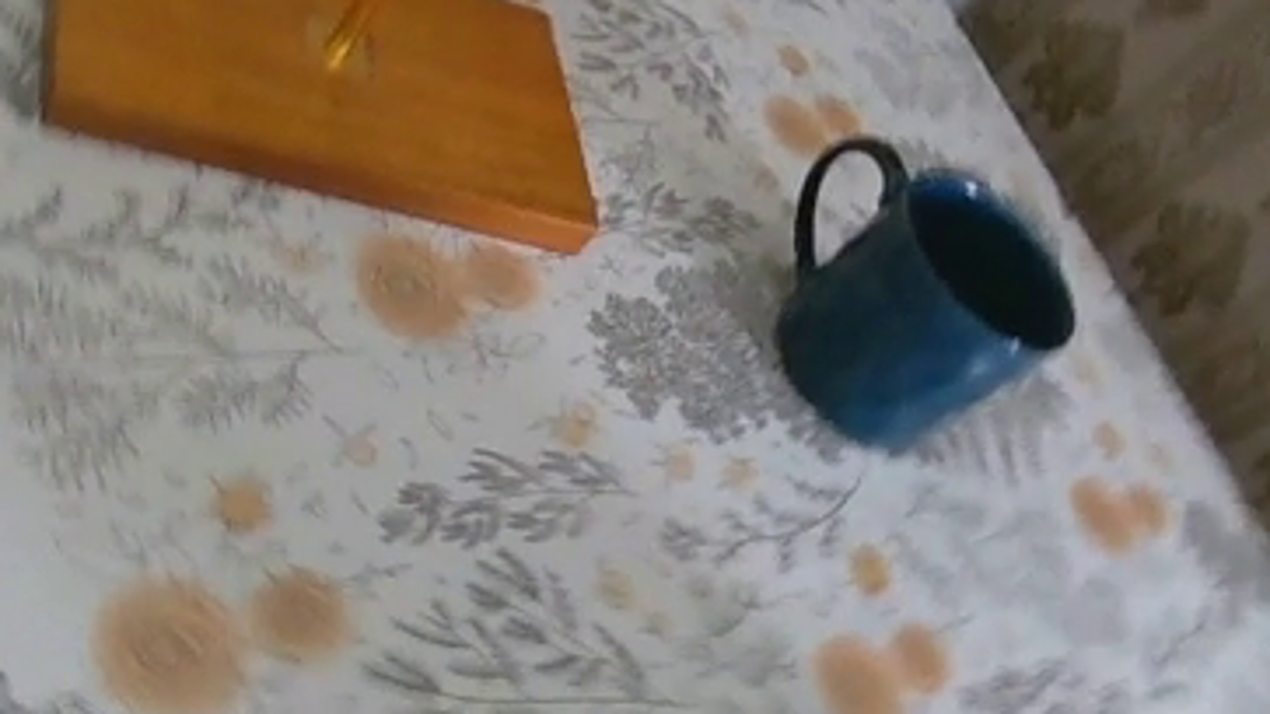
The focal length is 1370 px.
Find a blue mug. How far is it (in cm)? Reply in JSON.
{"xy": [939, 306], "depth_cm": 51.0}
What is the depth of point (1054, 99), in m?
0.860
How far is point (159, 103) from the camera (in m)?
0.452
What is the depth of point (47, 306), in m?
0.411
